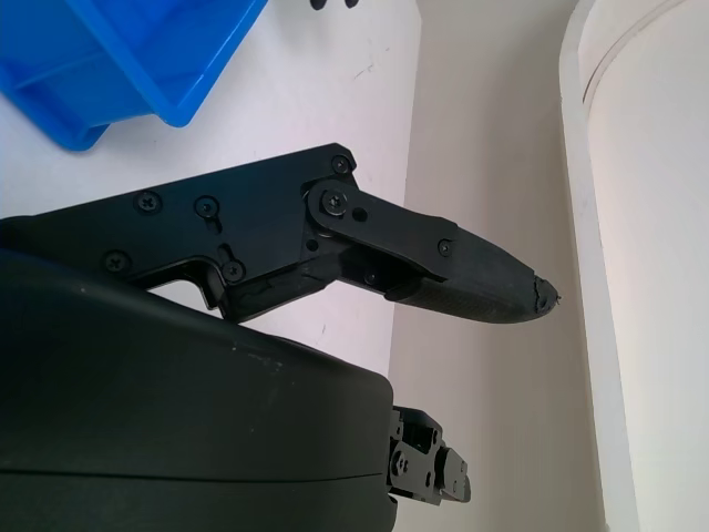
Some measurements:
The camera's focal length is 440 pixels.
Estimate how far from the lens the spot at pixel (335, 126) is. Use a full sentence.
Looking through the camera, the spot at pixel (335, 126) is about 42.7 cm away.
Which is further off, the spot at pixel (78, 33) or the spot at pixel (298, 27)? Use a full sentence.
Of the spot at pixel (78, 33) and the spot at pixel (298, 27), the camera is farther from the spot at pixel (298, 27).
Checking: how far is the spot at pixel (255, 447) from my camera right now? Use a full sentence.
Seen from the camera, the spot at pixel (255, 447) lies at a depth of 6.4 cm.
If I'm looking through this camera, how far away is the spot at pixel (647, 478)? Use a full sentence.
From the lens, the spot at pixel (647, 478) is about 38.8 cm away.
For this image, determine the depth of the spot at pixel (288, 81). Use a full sentence.
Relative to the camera, the spot at pixel (288, 81) sits at a depth of 35.9 cm.
what's the real distance the spot at pixel (298, 27) to the spot at pixel (335, 126)
Use a full sentence.
The estimated distance from the spot at pixel (335, 126) to the spot at pixel (298, 27) is 9.2 cm.
Between the spot at pixel (78, 33) and the spot at pixel (510, 483), how far is it? Use a full sentence.
The distance of the spot at pixel (510, 483) from the spot at pixel (78, 33) is about 45.4 cm.
